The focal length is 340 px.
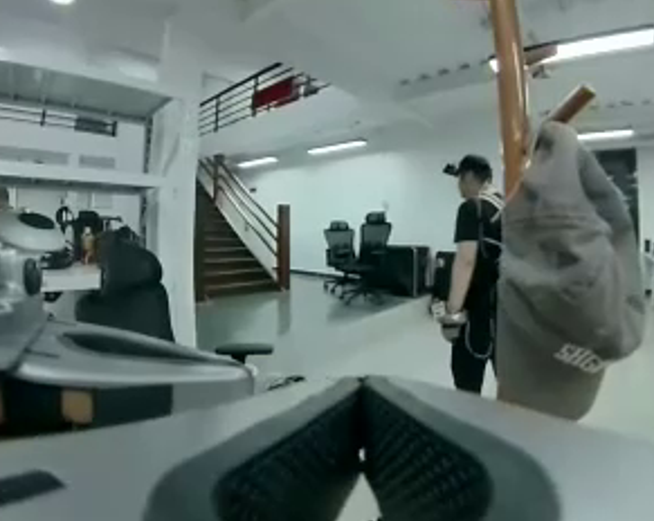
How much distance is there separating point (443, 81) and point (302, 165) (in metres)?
3.17

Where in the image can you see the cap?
[562,277]

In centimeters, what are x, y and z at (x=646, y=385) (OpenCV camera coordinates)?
(235.9, 105.9, 192.1)

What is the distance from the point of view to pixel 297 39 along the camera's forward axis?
8.064 ft

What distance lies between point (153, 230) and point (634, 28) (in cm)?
322.2

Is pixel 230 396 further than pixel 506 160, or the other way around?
pixel 506 160

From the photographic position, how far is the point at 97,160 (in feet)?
20.05

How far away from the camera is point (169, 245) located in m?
1.85

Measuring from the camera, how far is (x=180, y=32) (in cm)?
185.6

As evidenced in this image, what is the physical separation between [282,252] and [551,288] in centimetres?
507.6

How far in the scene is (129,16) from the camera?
83.33 inches

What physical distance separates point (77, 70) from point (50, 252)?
0.78m

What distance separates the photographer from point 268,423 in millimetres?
87

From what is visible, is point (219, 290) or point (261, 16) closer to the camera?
point (261, 16)

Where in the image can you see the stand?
(502, 57)

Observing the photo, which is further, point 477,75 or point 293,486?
point 477,75

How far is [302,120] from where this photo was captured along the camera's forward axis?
4561 millimetres

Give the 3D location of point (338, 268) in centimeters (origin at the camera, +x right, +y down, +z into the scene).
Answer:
(16.8, 12.5, 519.3)

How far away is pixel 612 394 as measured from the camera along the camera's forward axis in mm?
1954
